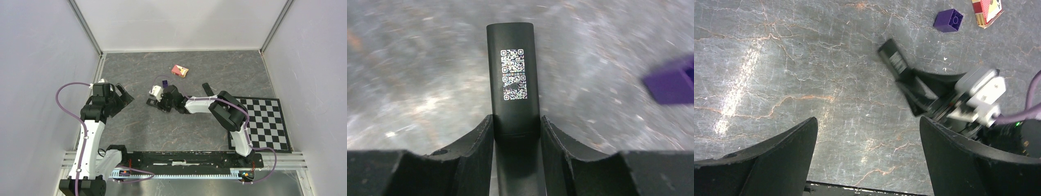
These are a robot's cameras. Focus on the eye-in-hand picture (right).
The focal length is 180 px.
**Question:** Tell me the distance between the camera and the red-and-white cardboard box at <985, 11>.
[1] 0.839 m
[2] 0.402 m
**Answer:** 2

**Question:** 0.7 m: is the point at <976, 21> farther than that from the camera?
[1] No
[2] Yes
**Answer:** 1

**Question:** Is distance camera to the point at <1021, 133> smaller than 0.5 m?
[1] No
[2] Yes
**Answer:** 2

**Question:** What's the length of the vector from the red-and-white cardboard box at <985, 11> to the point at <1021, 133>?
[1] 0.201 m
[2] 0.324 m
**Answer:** 2

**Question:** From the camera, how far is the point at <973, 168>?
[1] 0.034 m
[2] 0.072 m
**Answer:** 2

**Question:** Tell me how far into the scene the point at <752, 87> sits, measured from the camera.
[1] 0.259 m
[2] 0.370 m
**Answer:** 1

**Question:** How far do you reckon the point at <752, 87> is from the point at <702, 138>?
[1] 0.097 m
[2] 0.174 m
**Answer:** 1

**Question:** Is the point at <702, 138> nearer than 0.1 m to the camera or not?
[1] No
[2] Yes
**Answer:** 1

